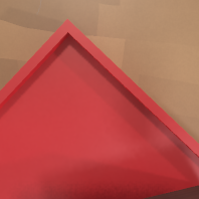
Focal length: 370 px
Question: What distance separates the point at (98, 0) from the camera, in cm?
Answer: Somewhere near 16.6 cm.

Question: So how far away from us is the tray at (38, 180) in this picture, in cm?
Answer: 16.9 cm from the camera.

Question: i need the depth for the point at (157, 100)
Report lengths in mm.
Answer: 170 mm or so.

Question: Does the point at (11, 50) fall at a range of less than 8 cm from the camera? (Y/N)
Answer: N

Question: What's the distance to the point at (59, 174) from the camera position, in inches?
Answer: Looks like 6.7 in.

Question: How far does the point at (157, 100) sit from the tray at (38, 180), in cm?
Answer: About 6.6 cm apart.

